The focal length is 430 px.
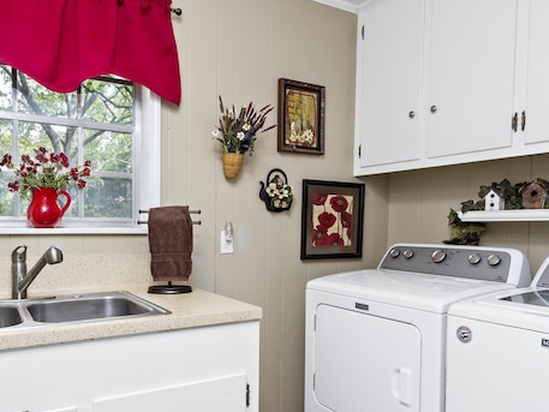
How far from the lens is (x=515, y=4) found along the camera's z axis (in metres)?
1.97

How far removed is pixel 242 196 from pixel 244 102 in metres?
0.49

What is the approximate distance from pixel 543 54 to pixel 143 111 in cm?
172

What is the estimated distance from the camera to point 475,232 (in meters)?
2.42

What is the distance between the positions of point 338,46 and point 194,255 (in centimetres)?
153

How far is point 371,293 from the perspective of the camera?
1.89 meters

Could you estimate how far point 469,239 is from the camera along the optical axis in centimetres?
241

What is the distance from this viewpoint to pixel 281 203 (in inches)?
94.6

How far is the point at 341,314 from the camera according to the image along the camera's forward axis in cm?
201

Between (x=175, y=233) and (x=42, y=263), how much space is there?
52 centimetres

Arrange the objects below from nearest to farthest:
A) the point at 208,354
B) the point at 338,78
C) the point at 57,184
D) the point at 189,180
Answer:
the point at 208,354 < the point at 57,184 < the point at 189,180 < the point at 338,78

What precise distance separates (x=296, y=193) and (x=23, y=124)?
143 cm

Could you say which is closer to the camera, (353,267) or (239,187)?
(239,187)

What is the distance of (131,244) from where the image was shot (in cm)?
193

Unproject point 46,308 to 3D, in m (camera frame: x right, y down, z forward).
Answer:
(-0.87, 0.39, 1.55)

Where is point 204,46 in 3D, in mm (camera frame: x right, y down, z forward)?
(-354, -796, 2190)

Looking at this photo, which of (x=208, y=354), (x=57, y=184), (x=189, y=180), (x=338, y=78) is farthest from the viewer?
(x=338, y=78)

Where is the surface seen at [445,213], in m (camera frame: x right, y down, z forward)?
(0.97, 0.05, 2.58)

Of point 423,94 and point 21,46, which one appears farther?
point 423,94

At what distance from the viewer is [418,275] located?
2.28 meters

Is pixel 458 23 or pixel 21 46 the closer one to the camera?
pixel 21 46

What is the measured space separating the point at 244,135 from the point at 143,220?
2.11 feet

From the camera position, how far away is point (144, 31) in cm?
197
